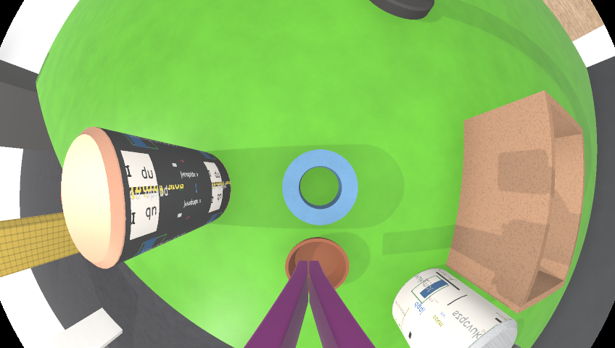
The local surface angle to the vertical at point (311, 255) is 90 deg.
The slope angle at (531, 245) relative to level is 90 deg.
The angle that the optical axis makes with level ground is 89 deg.
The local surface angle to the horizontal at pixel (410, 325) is 90 deg.
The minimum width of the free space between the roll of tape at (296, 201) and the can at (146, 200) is 4.7 centimeters.
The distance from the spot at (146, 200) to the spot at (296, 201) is 10.4 centimeters.
